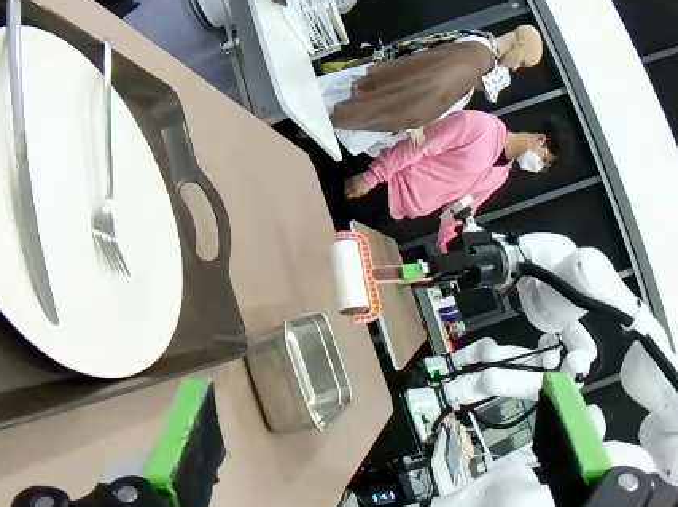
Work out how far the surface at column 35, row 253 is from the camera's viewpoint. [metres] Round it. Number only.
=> 0.3
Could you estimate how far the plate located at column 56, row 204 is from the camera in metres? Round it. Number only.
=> 0.4
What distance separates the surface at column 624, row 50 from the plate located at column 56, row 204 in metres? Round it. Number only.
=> 5.0
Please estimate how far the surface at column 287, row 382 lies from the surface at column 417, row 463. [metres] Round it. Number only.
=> 1.8
